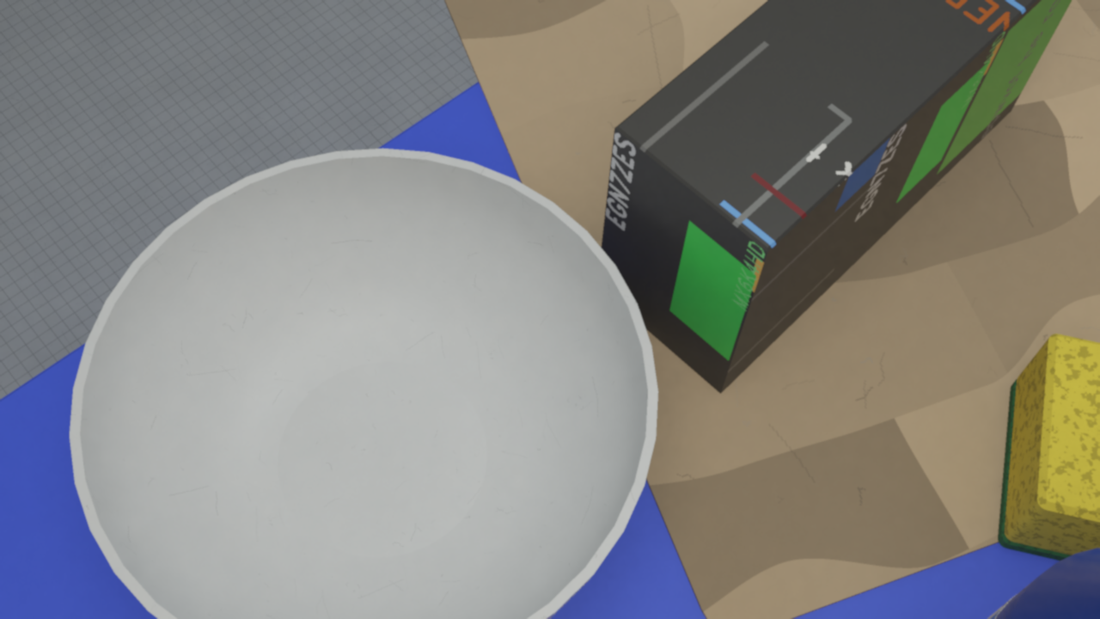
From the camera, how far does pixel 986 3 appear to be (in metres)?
0.419

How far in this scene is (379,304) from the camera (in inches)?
18.37

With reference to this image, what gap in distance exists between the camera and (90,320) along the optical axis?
4.003 ft

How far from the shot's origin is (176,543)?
411 mm

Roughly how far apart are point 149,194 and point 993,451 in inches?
39.39

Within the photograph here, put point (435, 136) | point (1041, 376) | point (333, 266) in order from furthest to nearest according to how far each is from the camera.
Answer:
point (435, 136), point (333, 266), point (1041, 376)

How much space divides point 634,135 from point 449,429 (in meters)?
0.124

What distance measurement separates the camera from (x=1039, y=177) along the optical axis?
1.667 feet

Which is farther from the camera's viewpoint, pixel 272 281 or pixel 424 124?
pixel 424 124

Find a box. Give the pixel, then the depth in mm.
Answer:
(801, 157), 390 mm

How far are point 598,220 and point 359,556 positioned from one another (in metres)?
0.152

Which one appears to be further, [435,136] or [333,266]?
[435,136]

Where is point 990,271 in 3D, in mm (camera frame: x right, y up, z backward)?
(161, 14, -488)

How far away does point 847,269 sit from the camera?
48.5 cm

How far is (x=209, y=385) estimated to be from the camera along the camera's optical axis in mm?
446

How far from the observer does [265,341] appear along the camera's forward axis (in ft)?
1.500

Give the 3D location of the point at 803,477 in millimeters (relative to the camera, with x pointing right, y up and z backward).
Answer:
(85, -57, -449)

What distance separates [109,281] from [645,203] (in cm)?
93.7
